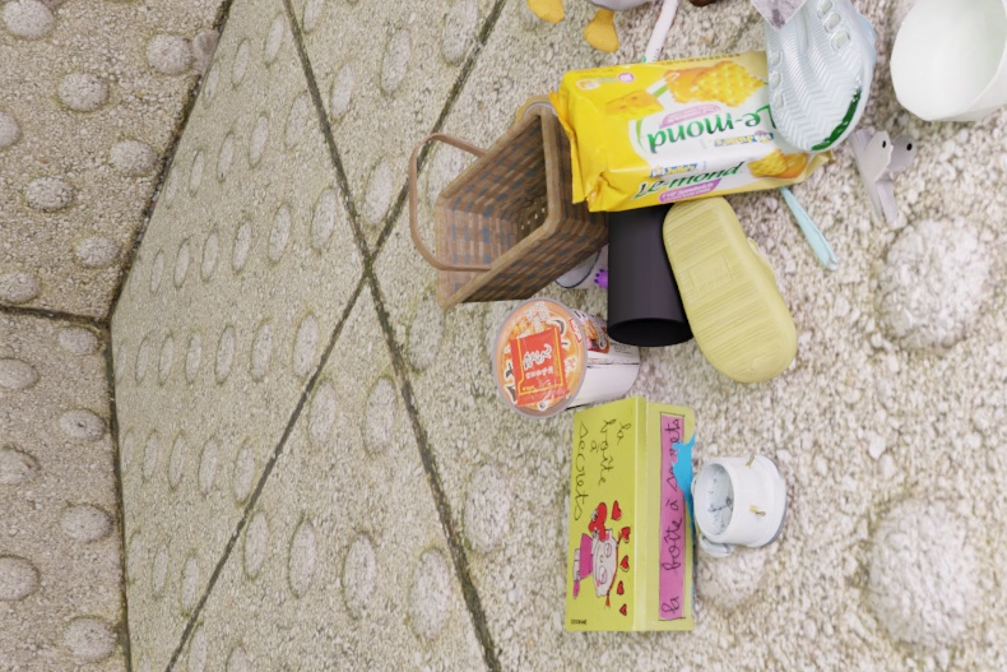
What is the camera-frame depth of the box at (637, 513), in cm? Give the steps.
Opposite edges: (632, 396), (628, 632)
Physical size across the view ~ 23.4 cm
Size in pixels = sqrt((632 - 628)**2 + (632 - 396)**2) = 236 px
Focal length ~ 1170 px
Depth = focal length * physical size / size in pixels = 1170 * 23.4 / 236 = 116.0 cm
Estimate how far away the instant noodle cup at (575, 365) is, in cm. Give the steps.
Opposite edges: (492, 358), (640, 358)
Physical size across the view ~ 15.6 cm
Size in pixels = 640 - 492 = 148 px
Depth = focal length * physical size / size in pixels = 1170 * 15.6 / 148 = 123.3 cm
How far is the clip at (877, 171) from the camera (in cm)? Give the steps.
Opposite edges: (886, 131), (886, 223)
Physical size across the view ~ 8.0 cm
Size in pixels = 223 - 131 = 92 px
Depth = focal length * physical size / size in pixels = 1170 * 8.0 / 92 = 101.7 cm
